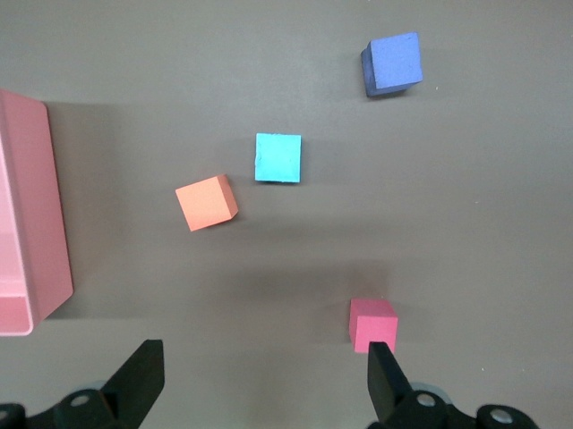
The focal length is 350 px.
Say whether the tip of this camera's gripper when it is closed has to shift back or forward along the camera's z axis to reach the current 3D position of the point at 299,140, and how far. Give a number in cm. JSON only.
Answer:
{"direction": "forward", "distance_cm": 28.4}

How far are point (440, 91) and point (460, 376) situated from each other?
1.509ft

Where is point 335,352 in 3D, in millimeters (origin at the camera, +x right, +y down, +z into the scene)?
(76, 221, 569)

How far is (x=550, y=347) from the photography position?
565 millimetres

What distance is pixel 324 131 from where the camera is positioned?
500 millimetres

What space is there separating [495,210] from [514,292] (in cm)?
14.1

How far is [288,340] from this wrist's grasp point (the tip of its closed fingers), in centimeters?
42.4

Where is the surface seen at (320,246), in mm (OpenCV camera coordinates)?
(49, 43, 534)

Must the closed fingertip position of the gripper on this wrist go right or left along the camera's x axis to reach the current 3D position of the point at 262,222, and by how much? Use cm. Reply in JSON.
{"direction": "left", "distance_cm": 3.0}

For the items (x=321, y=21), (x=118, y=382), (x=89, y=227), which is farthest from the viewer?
(x=89, y=227)

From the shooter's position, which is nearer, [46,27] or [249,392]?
[46,27]

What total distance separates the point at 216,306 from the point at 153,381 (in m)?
0.426

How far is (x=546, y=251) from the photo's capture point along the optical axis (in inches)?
21.00

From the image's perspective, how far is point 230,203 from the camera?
19.07 inches

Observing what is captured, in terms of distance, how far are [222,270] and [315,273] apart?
5.73 inches

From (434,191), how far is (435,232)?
2.50 inches

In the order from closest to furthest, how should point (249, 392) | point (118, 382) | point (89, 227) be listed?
1. point (118, 382)
2. point (89, 227)
3. point (249, 392)

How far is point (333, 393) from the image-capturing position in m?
0.584

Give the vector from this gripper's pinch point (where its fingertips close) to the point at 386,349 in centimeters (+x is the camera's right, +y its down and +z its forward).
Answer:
(5.0, -0.9, -2.4)

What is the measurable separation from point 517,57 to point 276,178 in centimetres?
37.7

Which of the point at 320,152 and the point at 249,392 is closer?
the point at 320,152

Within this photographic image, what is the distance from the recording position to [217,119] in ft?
1.631

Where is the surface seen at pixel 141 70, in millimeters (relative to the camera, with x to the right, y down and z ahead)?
(-209, -209, 484)

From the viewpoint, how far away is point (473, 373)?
57.5 cm

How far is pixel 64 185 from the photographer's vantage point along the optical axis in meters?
0.517

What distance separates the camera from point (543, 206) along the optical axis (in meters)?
0.519
